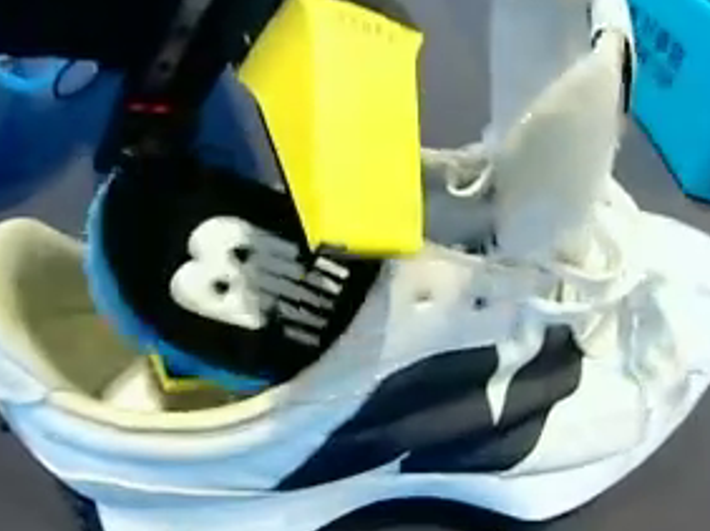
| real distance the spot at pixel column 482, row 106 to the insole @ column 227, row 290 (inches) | 12.6 |
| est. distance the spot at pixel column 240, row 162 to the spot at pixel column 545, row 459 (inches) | 9.4 |
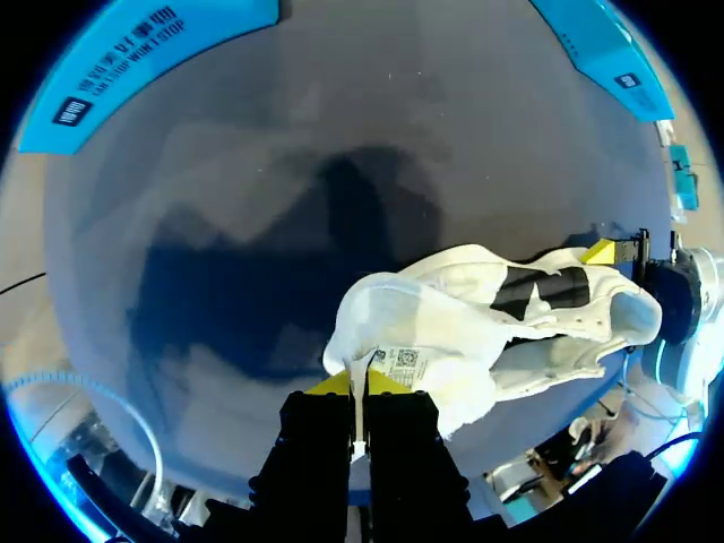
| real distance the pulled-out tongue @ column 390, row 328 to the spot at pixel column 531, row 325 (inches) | 4.9 |
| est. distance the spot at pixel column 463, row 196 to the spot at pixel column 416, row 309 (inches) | 4.0 |
